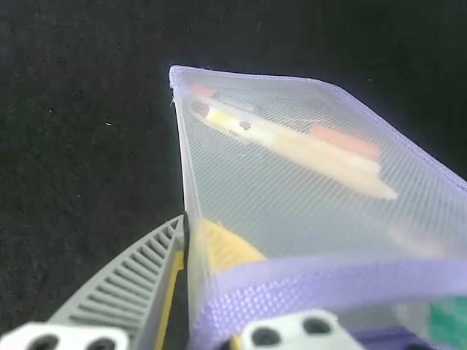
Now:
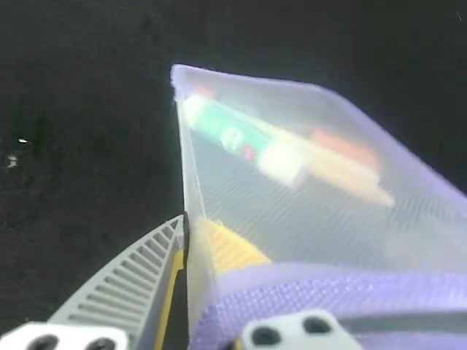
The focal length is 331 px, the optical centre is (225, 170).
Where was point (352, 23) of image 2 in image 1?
out of view
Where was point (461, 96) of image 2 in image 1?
out of view
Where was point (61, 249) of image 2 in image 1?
out of view
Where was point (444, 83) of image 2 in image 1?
out of view
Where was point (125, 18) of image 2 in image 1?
out of view
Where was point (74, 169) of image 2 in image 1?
out of view
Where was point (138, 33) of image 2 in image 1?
out of view
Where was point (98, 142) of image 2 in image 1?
out of view
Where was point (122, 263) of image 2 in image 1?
on the gripper
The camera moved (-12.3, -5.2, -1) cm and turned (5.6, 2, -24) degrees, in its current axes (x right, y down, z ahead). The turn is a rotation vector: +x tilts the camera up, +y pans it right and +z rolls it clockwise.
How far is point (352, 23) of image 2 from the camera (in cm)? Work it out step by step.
Same point in image 1: out of view, so can't triangulate
Depth by eye ≈ 26.2 cm
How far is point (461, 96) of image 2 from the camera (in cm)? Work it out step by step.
Same point in image 1: out of view, so can't triangulate
Depth by eye ≈ 27.3 cm
